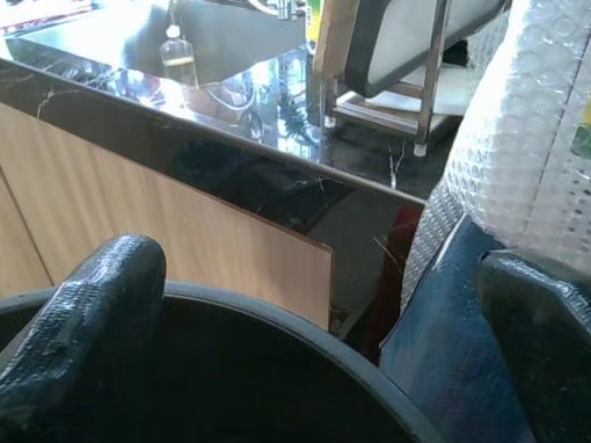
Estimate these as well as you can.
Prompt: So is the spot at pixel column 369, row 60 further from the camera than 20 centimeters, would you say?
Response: yes

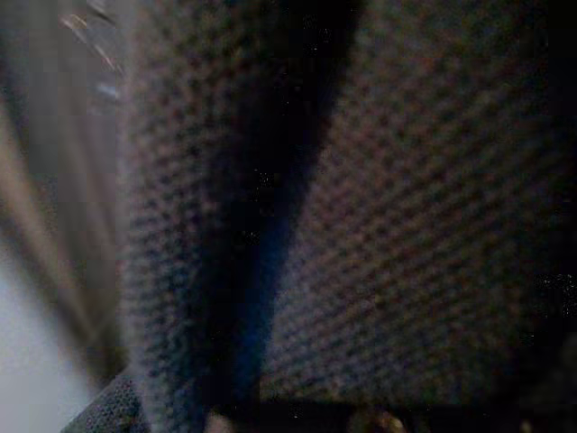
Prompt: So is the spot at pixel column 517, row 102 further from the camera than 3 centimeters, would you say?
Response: yes

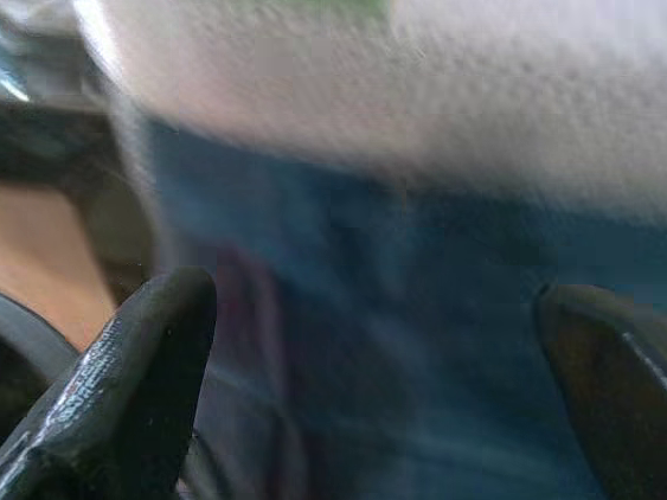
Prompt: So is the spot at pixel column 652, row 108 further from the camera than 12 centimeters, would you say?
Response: yes

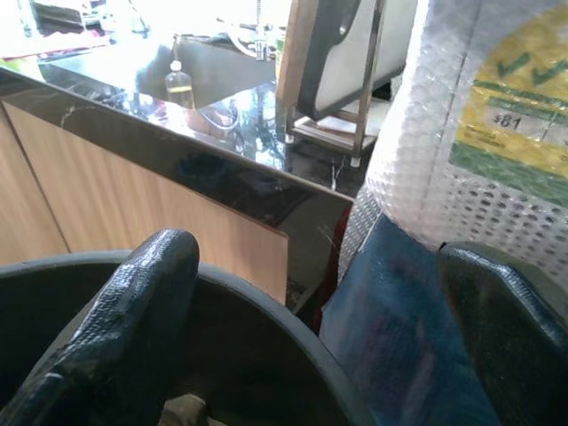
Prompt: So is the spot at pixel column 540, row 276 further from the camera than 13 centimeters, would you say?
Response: no

